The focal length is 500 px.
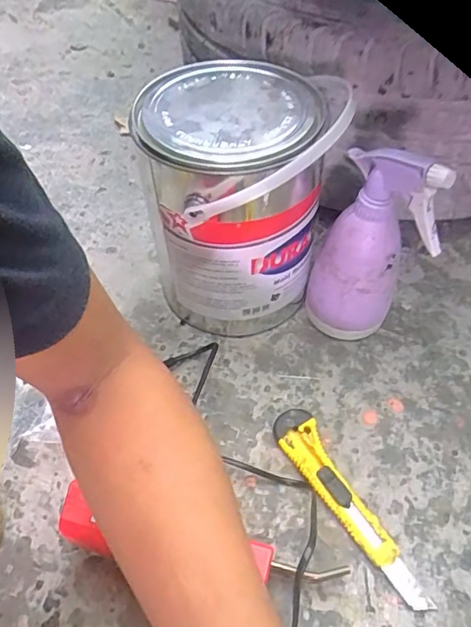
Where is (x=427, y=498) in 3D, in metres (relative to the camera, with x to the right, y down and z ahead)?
(0.164, 0.158, 0.429)

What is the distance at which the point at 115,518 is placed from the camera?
27.2cm

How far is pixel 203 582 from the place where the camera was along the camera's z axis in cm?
24.5

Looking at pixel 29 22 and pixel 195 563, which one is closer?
pixel 195 563

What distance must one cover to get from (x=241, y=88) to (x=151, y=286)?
9.36 inches

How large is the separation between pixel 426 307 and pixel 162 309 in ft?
0.954

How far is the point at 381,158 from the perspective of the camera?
0.402m

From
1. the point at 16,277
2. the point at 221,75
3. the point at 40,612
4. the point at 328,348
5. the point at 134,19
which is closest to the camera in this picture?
the point at 16,277

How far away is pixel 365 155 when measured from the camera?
1.364 feet

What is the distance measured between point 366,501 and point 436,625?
98mm

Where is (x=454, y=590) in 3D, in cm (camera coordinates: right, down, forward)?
(16.7, 21.1, 38.5)

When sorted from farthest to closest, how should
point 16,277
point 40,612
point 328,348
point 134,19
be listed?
point 134,19 → point 328,348 → point 40,612 → point 16,277

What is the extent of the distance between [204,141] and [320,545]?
13.05 inches

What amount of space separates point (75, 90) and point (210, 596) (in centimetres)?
81.7

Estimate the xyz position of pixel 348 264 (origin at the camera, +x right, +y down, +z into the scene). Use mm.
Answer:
(102, -44, 457)

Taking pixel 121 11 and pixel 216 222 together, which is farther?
pixel 121 11

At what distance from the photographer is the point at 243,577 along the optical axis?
250 mm

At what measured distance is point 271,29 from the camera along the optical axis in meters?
0.539

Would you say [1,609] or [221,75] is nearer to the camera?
[1,609]

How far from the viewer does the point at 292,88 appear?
43.2 cm

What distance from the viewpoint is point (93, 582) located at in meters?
0.395

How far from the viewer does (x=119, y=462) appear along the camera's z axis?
0.269 metres

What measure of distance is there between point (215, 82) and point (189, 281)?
18.0 cm
